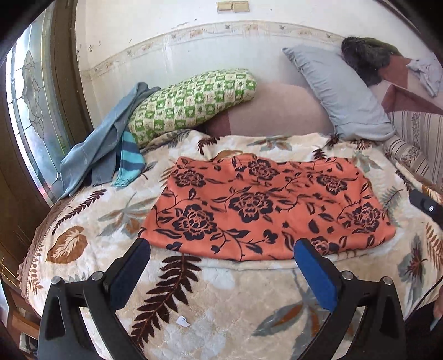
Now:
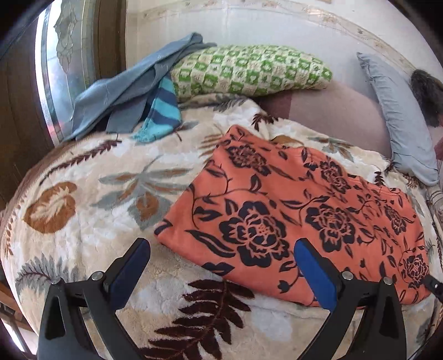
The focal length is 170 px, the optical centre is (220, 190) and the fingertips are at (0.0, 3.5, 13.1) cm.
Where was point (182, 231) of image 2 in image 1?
[152, 231]
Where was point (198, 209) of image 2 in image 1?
[159, 218]
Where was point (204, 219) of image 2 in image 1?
[164, 222]
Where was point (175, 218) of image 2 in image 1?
[147, 225]
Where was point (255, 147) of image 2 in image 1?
[195, 169]
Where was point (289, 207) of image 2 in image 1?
[217, 202]
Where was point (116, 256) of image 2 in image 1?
[117, 257]
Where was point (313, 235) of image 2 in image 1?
[234, 215]
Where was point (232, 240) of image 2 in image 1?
[180, 229]
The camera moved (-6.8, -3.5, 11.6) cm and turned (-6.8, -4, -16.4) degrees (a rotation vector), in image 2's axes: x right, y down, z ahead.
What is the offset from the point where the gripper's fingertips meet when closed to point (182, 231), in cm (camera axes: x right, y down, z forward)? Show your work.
In image 1: (152, 231)
Lens distortion: small
Without the rotation = (152, 231) rotated by (6.8, 4, 16.4) degrees = (161, 191)
Disparity in y = 191 - 231 = -40 px
Pixels from centre = 191 - 190 = 1 px
Depth = (focal length * move down - pixels from centre * move ahead) / disparity = (170 * (-3.5) - 1 * 11.6) / (-40) = (-595 - 11.6) / (-40) = -606.6 / (-40) = 15.2 cm
Right of the camera ~ -3.5 cm
Down from the camera ~ 3.8 cm
From the fingertips = (right, down, depth) - fingertips = (-3.5, 3.8, 15.2) - (0.0, 3.5, 13.1) = (-3.5, 0.3, 2.1) cm
Would the fingertips close on that exact spot? no
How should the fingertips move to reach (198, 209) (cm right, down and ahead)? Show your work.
In image 1: (159, 218)
Lens distortion: too large to triangulate
Estimated depth ~ 18.0 cm
Right of the camera = (x - centre x) * depth / focal length = (198 - 220) * 18.0 / 170 = -2.3 cm
Down from the camera = (y - centre y) * depth / focal length = (209 - 190) * 18.0 / 170 = 2.0 cm
From the fingertips = (right, down, depth) - fingertips = (-2.3, 2.0, 18.0) - (0.0, 3.5, 13.1) = (-2.3, -1.5, 4.9) cm
Would the fingertips close on that exact spot? no
